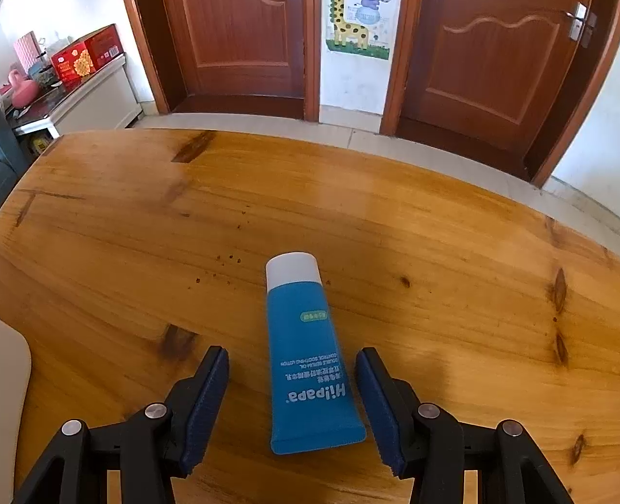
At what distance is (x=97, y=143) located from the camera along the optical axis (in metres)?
0.217

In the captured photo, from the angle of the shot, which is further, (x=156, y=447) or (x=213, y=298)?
(x=213, y=298)

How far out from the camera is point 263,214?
0.165 m

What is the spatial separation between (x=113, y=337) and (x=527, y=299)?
23.1 cm

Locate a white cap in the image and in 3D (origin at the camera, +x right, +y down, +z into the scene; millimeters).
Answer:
(294,270), at (-6, 8, 121)

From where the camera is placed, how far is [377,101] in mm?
1163

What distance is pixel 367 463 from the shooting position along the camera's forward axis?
0.324 feet

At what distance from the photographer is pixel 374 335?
0.129 m

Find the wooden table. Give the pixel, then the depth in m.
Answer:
(458,287), 0.142 m

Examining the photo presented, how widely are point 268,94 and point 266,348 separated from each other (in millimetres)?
1606

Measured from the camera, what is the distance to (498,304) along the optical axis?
0.451 feet

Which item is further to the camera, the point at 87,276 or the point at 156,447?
the point at 87,276

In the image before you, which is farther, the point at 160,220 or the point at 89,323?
the point at 160,220

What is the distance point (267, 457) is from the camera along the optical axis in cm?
10.0

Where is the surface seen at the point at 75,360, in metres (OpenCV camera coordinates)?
(-0.126, 0.056, 0.115)

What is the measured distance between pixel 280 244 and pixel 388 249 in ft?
0.186

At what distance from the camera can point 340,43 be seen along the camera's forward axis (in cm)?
96.7

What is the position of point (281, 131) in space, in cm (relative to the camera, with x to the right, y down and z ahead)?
(-12.2, -55.5, 128.2)

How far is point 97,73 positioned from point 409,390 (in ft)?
5.324
